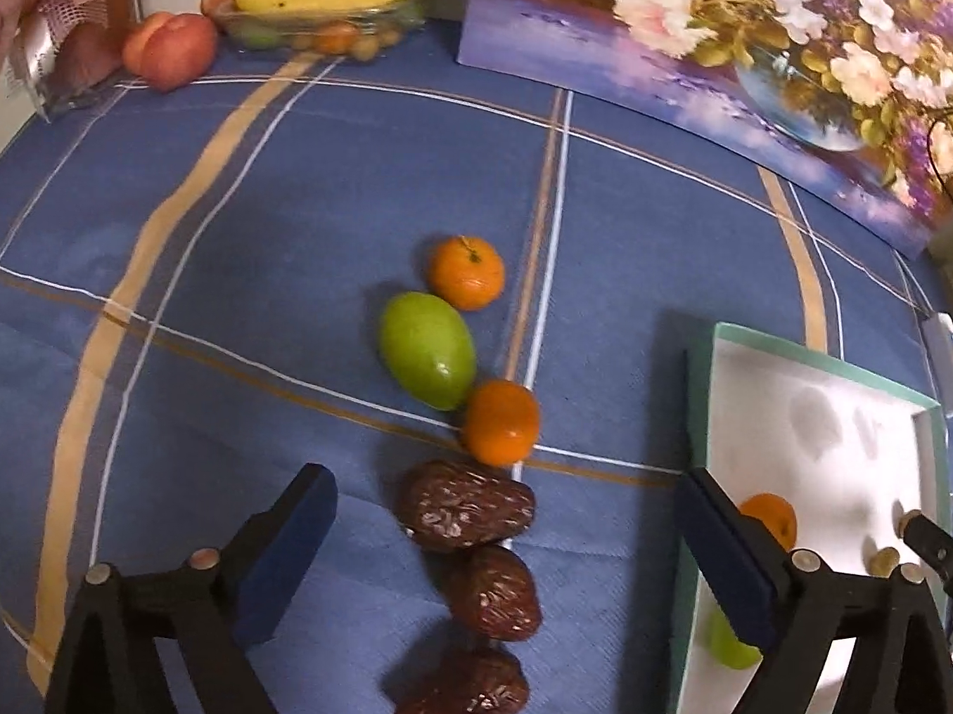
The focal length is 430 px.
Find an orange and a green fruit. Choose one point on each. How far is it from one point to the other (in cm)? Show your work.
Orange: at (503, 412), depth ≈ 16.5 cm
Green fruit: at (425, 336), depth ≈ 17.0 cm
Gap across the image ≈ 4.3 cm
Depth gap = 17.0 − 16.5 = 0.5 cm
Total distance = √(gap across the image² + depth gap²) = √(4.3² + 0.5²) = 4.3 cm
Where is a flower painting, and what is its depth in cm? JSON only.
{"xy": [706, 38], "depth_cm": 25.6}
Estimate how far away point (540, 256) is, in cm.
23.3
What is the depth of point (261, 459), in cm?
16.4
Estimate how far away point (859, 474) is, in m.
0.214
